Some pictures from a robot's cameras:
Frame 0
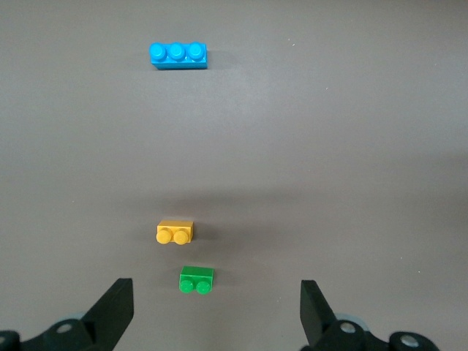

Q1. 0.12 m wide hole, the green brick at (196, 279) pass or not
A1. Yes.

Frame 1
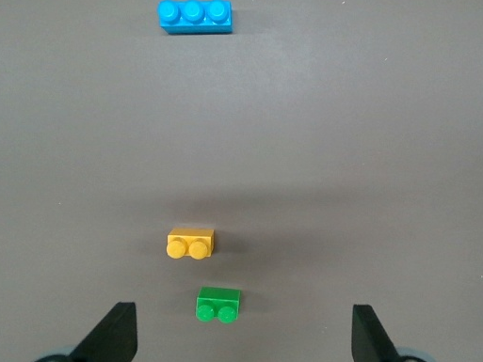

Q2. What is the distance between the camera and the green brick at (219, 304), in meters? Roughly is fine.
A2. That's 0.54 m.

